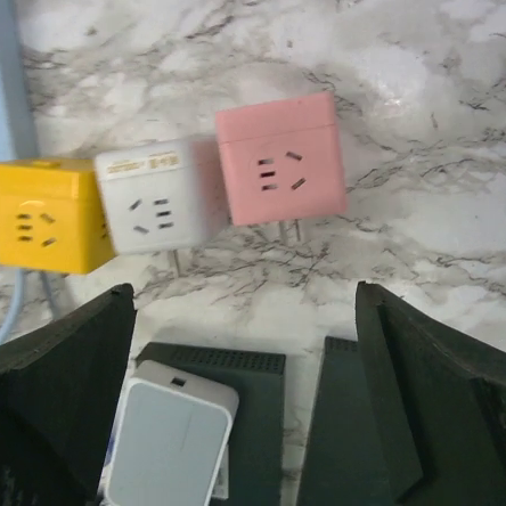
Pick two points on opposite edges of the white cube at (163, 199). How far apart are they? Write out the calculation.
Actual size ~ 5.6 cm
Edges: (154, 143), (172, 249)
Size in the image = sqrt((172 - 154)**2 + (249 - 143)**2) = 108 px
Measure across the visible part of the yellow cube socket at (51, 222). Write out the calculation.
Actual size ~ 6.4 cm
Edges: (48, 158), (55, 272)
Size in the image = sqrt((55 - 48)**2 + (272 - 158)**2) = 114 px
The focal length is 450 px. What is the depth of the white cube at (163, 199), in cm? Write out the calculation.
Depth = focal length * actual size / size in the image = 450 * 5.6 / 108 = 23.3 cm
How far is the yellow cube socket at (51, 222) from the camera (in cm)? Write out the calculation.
Depth = focal length * actual size / size in the image = 450 * 6.4 / 114 = 25.3 cm
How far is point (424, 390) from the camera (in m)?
0.087
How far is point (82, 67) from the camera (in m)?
0.282
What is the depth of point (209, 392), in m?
0.280
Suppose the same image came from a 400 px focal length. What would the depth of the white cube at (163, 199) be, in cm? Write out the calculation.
Depth = focal length * actual size / size in the image = 400 * 5.6 / 108 = 20.7 cm
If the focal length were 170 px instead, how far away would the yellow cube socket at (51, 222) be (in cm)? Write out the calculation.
Depth = focal length * actual size / size in the image = 170 * 6.4 / 114 = 9.5 cm
